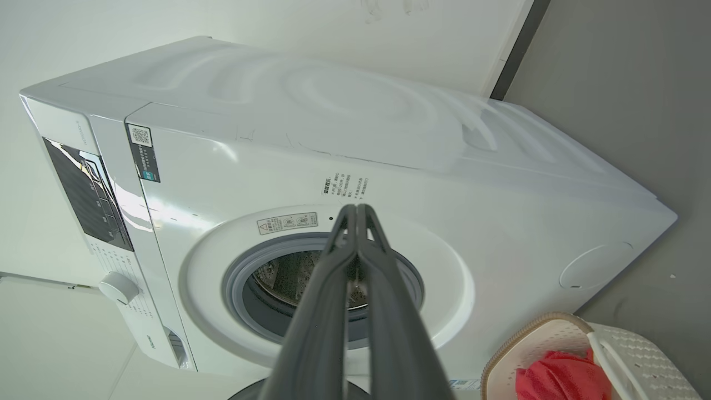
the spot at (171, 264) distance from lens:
15 in
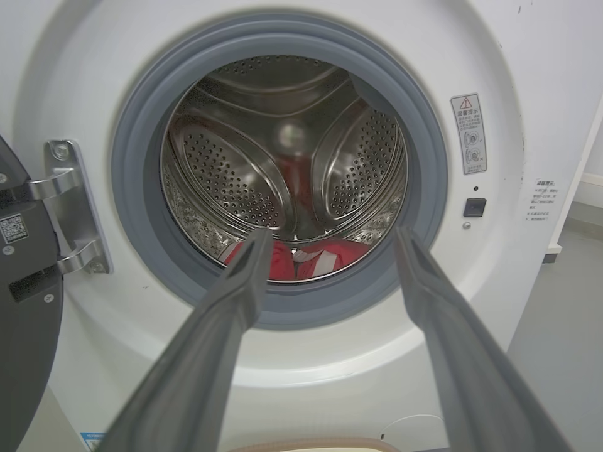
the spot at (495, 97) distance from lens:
11 in
